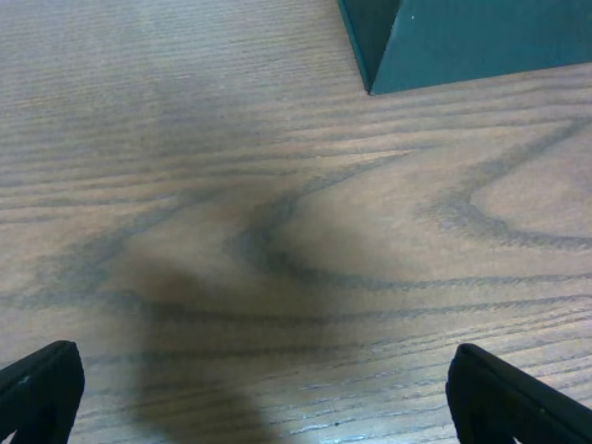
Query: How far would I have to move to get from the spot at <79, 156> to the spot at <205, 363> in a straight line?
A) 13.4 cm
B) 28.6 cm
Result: A
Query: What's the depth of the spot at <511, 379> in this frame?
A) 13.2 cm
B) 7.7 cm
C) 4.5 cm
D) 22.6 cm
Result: B
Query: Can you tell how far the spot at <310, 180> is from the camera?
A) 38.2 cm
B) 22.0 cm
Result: B
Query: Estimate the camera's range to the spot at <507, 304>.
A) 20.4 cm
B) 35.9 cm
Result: A
